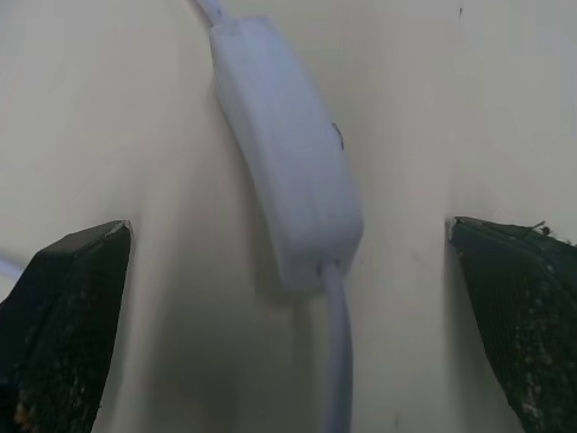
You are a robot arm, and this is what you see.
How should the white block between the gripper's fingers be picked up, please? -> Please grip it gently by its two long sides and lift slowly, so that nothing attached to it is pulled or strained.
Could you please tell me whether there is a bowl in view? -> No, there is no bowl in view.
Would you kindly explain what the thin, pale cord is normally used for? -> A cord like this is normally used to carry electrical power or signals to a device.
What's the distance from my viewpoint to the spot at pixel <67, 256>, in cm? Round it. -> 7
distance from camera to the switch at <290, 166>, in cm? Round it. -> 9
